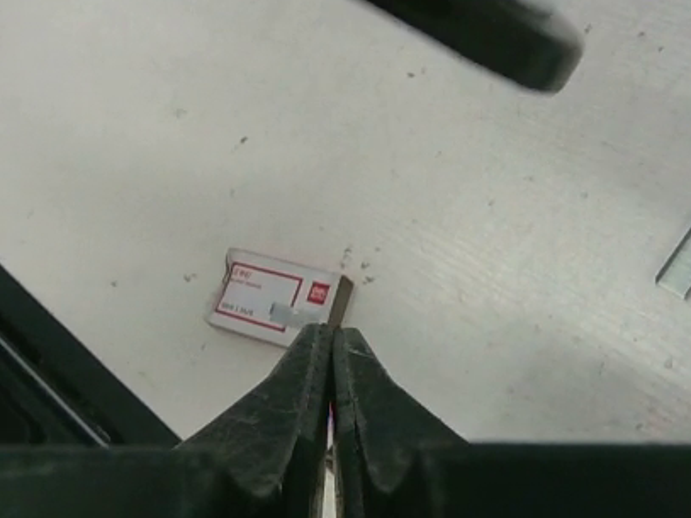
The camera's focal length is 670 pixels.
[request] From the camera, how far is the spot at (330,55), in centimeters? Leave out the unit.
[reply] 36.2
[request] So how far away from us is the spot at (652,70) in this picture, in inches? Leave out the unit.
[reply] 11.4
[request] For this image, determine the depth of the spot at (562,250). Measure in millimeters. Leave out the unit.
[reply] 280
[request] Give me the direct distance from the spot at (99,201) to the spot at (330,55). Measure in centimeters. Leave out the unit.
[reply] 16.1
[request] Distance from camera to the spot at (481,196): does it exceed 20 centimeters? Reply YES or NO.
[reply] YES
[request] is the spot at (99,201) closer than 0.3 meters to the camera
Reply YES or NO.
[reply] NO
